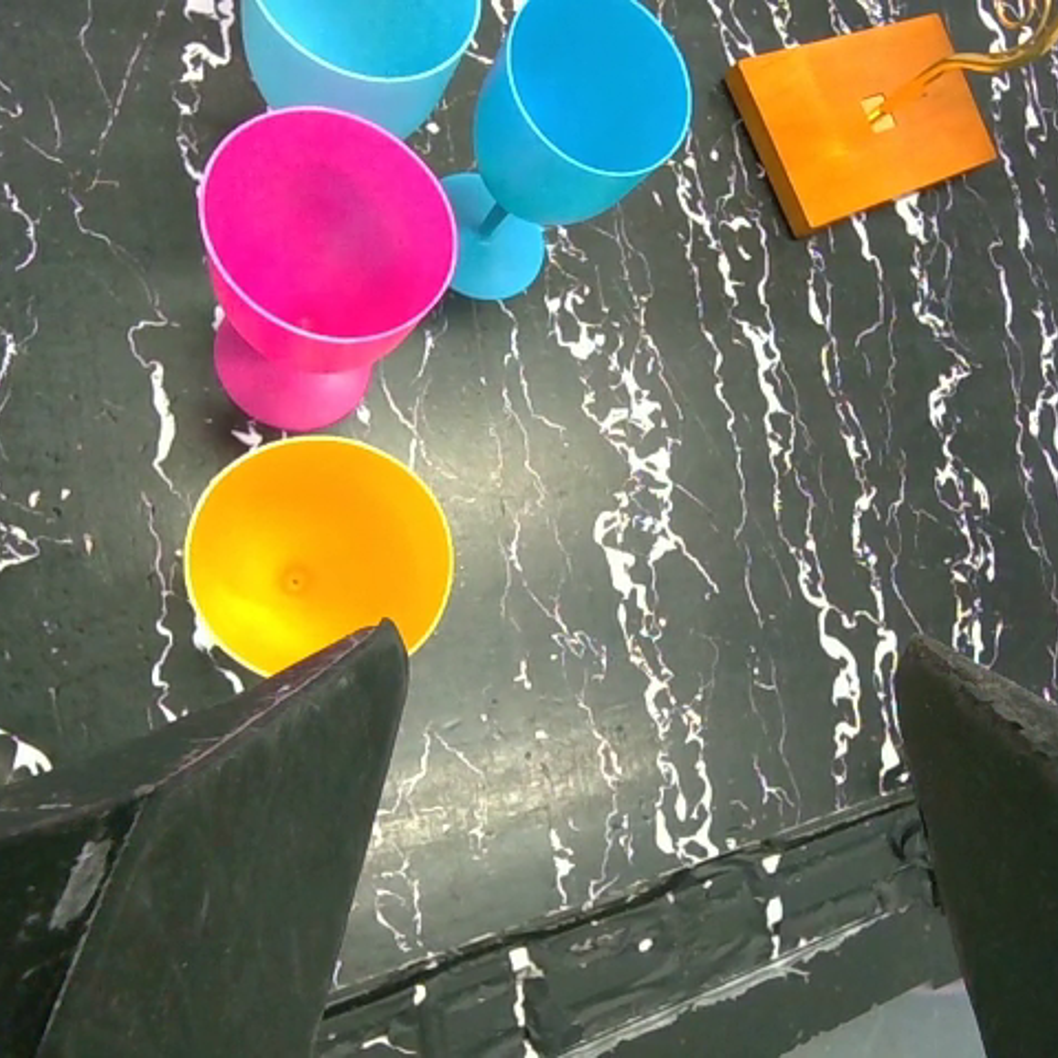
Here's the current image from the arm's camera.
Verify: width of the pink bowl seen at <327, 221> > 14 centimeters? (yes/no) no
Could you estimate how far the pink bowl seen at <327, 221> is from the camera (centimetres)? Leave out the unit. 35
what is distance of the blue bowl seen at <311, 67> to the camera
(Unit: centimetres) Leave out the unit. 30
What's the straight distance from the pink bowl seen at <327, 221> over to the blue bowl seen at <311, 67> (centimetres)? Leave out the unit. 6
